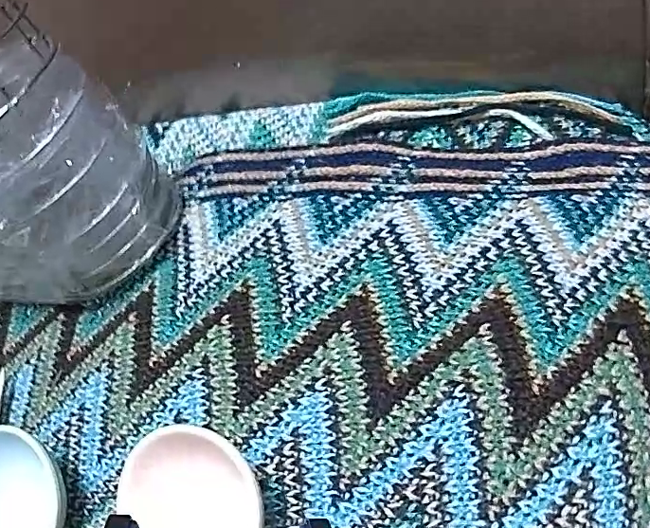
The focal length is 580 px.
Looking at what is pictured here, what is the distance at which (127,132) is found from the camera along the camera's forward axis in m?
0.214

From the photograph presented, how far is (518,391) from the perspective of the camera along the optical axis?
16.1 cm

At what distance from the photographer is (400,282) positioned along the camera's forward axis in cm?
19.9

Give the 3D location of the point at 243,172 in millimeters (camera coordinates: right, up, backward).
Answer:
(-36, 41, -260)

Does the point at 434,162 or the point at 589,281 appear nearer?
the point at 589,281

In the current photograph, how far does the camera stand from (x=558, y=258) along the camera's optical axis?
0.610 ft

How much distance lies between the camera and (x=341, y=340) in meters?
0.190

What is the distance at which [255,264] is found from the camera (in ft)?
0.732

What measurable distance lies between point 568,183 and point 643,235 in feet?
0.117

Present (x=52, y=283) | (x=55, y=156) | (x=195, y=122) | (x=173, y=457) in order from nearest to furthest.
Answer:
(x=173, y=457), (x=55, y=156), (x=52, y=283), (x=195, y=122)

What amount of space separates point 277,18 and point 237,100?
5.9cm

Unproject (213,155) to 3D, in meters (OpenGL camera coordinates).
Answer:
(-0.051, 0.053, -0.274)

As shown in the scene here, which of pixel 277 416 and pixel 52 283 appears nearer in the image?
pixel 277 416

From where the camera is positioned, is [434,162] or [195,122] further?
[195,122]

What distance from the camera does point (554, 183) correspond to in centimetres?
20.8

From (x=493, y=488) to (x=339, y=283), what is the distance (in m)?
0.090

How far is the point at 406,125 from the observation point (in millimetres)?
256

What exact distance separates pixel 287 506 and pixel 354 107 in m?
0.188

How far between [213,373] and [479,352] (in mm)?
90

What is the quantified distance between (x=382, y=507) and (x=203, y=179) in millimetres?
173

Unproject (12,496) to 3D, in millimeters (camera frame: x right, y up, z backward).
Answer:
(-107, -78, -168)

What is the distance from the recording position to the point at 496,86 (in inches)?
10.37

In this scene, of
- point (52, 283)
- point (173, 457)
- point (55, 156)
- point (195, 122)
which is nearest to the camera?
point (173, 457)
